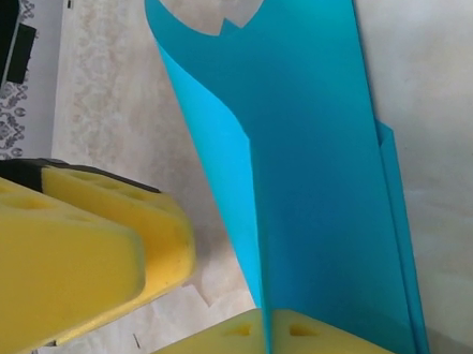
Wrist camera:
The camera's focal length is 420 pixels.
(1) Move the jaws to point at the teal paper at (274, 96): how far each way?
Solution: 0.0cm to the right, then 4.0cm up
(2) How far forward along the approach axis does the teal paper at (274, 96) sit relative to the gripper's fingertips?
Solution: Around 4.6cm
